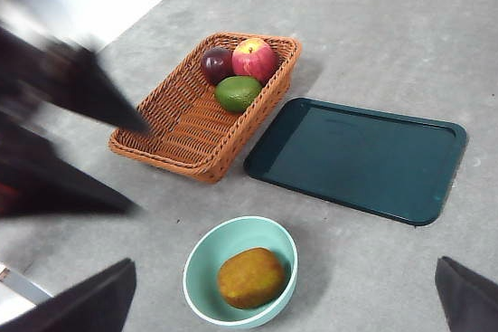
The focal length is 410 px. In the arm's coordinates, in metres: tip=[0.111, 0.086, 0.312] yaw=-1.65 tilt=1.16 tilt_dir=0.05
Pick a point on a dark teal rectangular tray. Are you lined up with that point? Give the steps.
Dark teal rectangular tray: at (355, 158)
Where the gripper would land if lowered vertically: below the image
Offset right in the image ≈ 0.016 m
Offset up in the image ≈ 0.323 m
Image right, in the arm's axes = (cos(yaw), sin(yaw)) = (cos(-1.65), sin(-1.65)) = (-0.079, -0.997)
Image up, in the arm's axes = (-sin(yaw), cos(yaw)) = (0.997, -0.079)
Move = offset right × image right + offset up × image up = 0.016 × (-0.079, -0.997) + 0.323 × (0.997, -0.079) = (0.321, -0.041) m
Goal = tip + move = (0.111, 0.086) + (0.321, -0.041) = (0.432, 0.045) m
Distance to move = √(0.321² + (-0.041)²) = 0.324 m
Lined up (within 0.02 m)? 0.324 ≥ 0.02, so no
